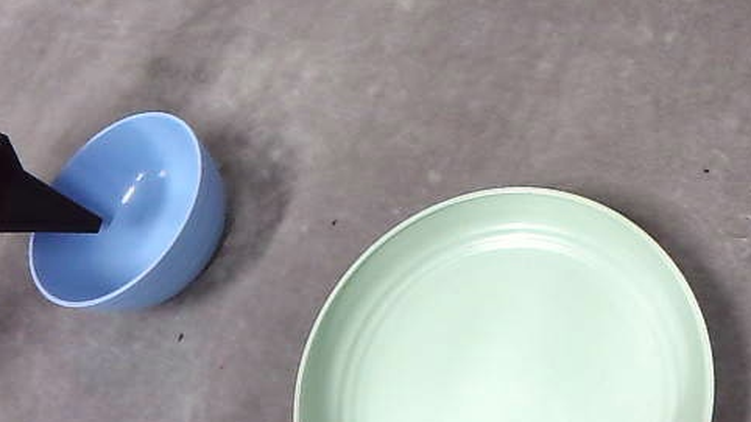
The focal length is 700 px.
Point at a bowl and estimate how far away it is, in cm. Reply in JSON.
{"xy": [145, 173], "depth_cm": 48.7}
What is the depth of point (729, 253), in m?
0.325
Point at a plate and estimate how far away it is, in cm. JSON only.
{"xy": [505, 383], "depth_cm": 33.9}
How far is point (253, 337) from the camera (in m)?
0.418
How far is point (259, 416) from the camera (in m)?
0.394
